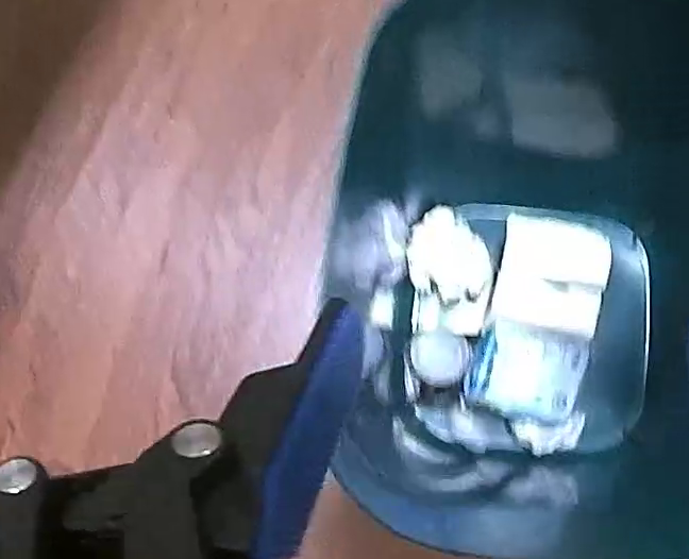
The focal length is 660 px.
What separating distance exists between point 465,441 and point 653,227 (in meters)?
0.212

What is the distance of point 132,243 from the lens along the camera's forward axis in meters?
0.528

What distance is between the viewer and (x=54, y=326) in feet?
1.719

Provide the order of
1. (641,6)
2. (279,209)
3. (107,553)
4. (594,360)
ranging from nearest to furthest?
(107,553)
(641,6)
(594,360)
(279,209)

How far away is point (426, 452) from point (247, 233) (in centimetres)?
21.6

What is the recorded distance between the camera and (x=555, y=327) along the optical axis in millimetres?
429

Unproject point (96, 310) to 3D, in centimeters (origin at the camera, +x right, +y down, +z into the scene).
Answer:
(-21.0, 3.3, 52.2)

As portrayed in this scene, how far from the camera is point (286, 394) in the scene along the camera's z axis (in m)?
0.097

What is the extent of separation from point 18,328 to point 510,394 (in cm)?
41.2

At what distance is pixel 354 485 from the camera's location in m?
0.208

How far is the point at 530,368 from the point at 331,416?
0.351m

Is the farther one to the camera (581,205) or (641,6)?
(581,205)

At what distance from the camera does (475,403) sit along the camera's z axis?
0.450m

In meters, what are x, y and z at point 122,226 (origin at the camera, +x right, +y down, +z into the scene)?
(-0.189, -0.036, 0.532)

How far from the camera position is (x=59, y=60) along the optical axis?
571 mm

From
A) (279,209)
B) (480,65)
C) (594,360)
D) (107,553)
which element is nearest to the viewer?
(107,553)

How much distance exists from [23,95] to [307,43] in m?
0.290

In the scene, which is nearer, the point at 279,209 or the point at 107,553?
the point at 107,553

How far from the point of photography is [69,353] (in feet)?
1.700

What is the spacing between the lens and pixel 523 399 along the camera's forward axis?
0.430 metres

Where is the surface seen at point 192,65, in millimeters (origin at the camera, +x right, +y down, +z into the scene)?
(-142, -181, 553)

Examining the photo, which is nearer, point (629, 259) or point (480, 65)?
point (480, 65)

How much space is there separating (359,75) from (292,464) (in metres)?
0.168
